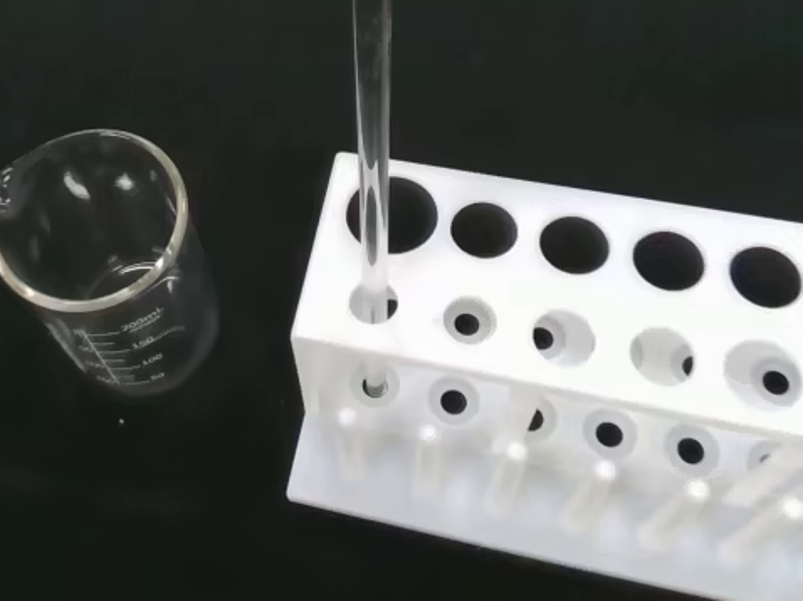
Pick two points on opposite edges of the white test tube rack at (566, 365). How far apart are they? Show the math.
Actual span: about 13.1 cm
Opposite edges: (532, 556), (589, 191)
Span in pixels = sqrt((589 - 532)^2 + (556 - 191)^2) = 369 px
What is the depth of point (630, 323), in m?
0.313
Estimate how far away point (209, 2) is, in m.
0.508
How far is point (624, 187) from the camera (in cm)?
43.5
